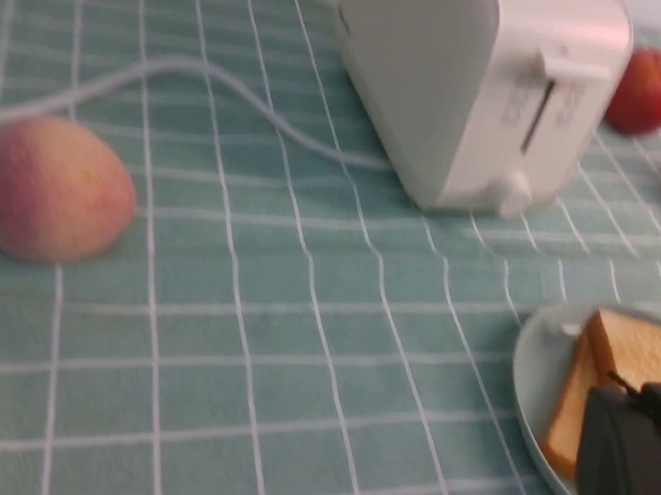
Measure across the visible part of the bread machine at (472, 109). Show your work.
Physical span ≈ 17.8 cm
Edges: (366, 109), (605, 109)
Span in pixels = 605 - 366 = 239 px
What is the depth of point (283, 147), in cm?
47.7
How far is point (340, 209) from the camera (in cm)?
45.9
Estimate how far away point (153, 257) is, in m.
0.38
